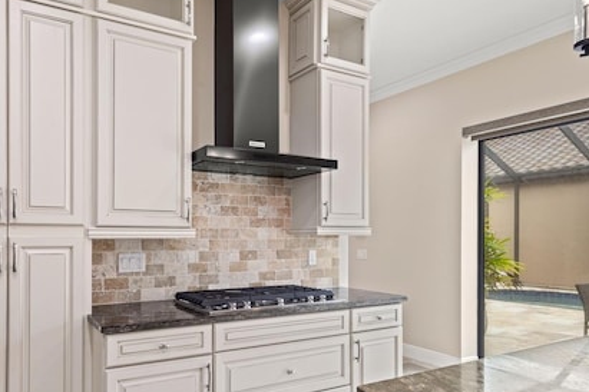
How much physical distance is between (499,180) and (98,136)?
3564 millimetres

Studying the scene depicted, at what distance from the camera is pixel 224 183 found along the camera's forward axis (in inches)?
108

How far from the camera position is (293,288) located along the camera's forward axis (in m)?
2.77

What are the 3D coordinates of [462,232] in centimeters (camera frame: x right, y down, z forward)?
(151, 36, 416)

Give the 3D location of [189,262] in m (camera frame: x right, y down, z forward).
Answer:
(-0.66, 0.42, 2.55)

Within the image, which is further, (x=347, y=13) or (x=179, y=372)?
(x=347, y=13)

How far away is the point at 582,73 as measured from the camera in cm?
347

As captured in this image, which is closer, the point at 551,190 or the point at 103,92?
the point at 103,92

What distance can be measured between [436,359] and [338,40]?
3.12m

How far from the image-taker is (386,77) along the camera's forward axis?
188 inches

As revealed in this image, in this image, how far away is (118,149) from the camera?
2057 mm

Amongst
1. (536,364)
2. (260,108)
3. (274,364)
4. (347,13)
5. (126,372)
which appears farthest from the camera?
(347,13)

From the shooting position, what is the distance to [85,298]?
1909mm

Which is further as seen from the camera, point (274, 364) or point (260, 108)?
point (260, 108)

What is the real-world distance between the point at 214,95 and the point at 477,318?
10.5 ft

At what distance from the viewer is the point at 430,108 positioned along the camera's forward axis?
4.56 metres

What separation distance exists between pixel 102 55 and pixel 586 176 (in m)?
3.54

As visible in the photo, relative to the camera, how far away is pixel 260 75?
2666 mm

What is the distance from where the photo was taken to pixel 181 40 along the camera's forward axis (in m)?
2.34

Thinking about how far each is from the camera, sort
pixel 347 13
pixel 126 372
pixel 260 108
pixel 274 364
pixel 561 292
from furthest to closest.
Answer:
1. pixel 561 292
2. pixel 347 13
3. pixel 260 108
4. pixel 274 364
5. pixel 126 372

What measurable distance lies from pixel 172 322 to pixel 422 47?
3.29 m

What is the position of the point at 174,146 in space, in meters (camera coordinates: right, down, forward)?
(-0.66, -0.26, 2.25)

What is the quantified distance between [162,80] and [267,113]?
0.68m
